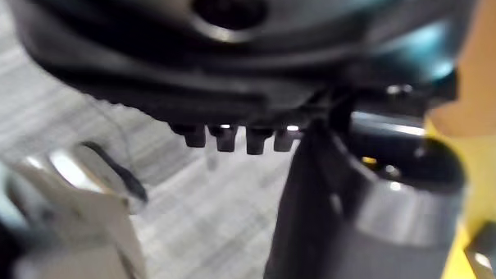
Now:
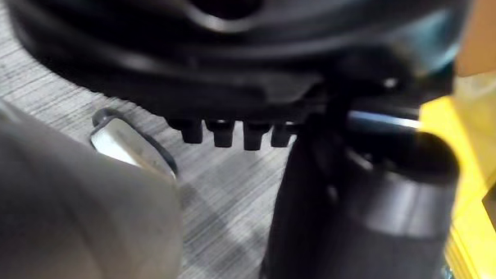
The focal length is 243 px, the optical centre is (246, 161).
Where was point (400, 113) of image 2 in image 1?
moved
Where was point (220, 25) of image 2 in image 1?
moved
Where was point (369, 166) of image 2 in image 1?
on the gripper
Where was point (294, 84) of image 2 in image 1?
on the gripper
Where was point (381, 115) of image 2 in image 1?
moved
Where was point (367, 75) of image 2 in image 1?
on the gripper
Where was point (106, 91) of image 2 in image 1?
on the gripper
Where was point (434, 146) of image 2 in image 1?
on the gripper
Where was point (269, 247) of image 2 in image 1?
on the gripper
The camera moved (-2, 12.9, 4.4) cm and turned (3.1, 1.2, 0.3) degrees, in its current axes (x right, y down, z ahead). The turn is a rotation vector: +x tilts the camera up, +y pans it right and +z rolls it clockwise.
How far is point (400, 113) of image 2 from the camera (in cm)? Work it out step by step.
Match in image 1: it moved, so can't triangulate
Depth ≈ 5.0 cm
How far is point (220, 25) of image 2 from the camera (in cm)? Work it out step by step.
Match in image 1: it moved, so can't triangulate
Depth ≈ 4.5 cm
